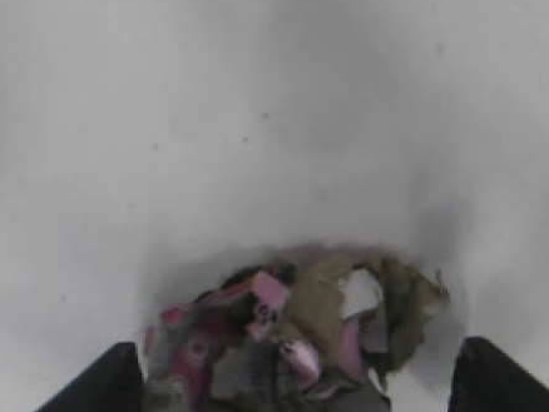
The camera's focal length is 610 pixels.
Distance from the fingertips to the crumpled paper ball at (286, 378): 0.6 in.
